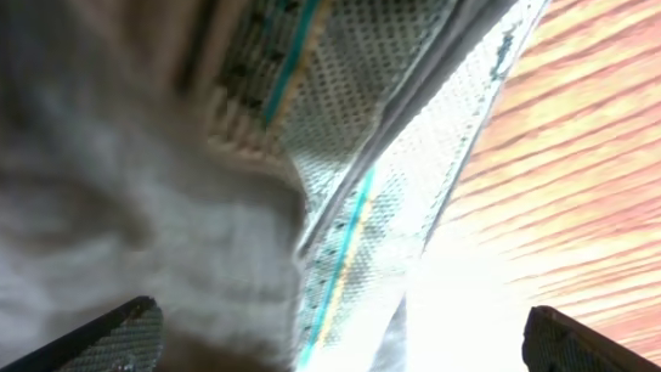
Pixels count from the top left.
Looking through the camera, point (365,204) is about 0.127 metres away.
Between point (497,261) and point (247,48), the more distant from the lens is point (497,261).
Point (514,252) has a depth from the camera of 0.144 metres.
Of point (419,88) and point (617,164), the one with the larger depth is point (617,164).
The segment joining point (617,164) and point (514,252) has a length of 0.045 metres.
